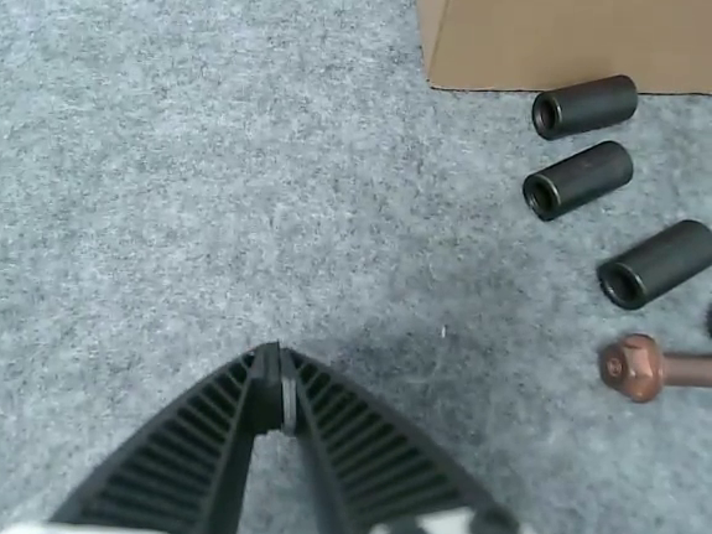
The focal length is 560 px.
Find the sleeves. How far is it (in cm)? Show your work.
Pixel: (576, 177)
Edges: (568, 157), (588, 202)
Span in the image = √((588 − 568)² + (202 − 157)²) = 49 px
Physical span ≈ 1.7 cm
Depth = focal length × physical span / span in the image = 560 × 1.7 / 49 = 19.4 cm
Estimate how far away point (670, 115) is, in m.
0.228
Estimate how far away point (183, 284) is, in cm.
19.1
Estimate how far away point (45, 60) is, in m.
0.238
